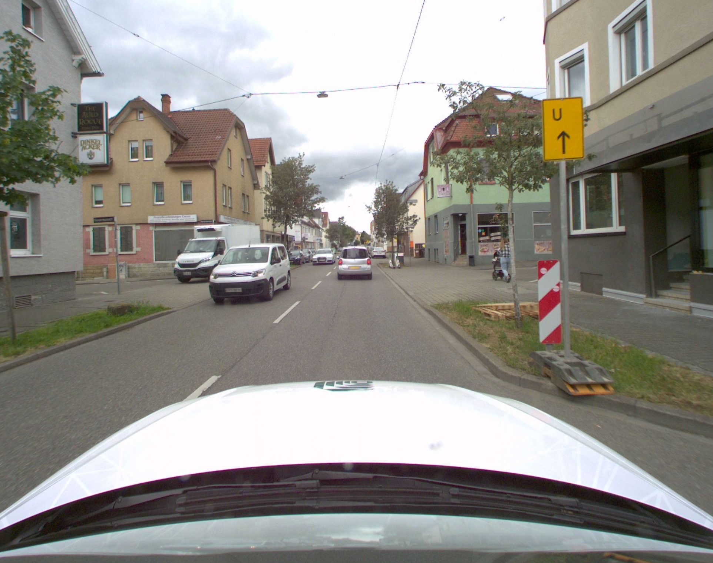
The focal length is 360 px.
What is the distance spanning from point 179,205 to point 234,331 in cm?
1988

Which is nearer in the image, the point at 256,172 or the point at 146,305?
the point at 146,305

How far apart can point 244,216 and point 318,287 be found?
725 inches

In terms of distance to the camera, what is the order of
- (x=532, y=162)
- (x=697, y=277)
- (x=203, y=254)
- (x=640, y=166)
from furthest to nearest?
(x=532, y=162) > (x=203, y=254) > (x=640, y=166) > (x=697, y=277)

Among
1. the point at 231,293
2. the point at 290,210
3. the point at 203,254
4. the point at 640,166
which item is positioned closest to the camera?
the point at 640,166

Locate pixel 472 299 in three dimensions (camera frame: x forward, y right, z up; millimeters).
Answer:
(8789, 2722, -388)

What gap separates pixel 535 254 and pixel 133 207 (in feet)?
87.4

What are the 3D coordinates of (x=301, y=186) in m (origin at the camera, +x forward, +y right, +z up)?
(27.42, -4.38, 7.37)

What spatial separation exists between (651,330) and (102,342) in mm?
9239

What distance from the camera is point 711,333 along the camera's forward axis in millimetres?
5810

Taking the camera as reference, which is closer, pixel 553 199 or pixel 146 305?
pixel 146 305

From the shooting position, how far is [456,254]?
80.7ft

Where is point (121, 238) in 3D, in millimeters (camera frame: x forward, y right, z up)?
(23451, -16006, 2874)

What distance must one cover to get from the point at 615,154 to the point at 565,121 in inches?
167

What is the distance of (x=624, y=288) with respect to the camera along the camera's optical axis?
28.8 ft

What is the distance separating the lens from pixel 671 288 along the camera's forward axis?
321 inches

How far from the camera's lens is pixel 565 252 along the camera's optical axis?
1109cm

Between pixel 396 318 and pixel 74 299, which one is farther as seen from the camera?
pixel 74 299

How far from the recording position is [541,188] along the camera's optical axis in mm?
6741

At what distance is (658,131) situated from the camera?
19.4 ft

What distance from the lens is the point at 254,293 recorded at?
1067 cm

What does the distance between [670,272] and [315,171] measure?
81.1 feet

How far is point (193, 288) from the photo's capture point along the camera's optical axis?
15316mm
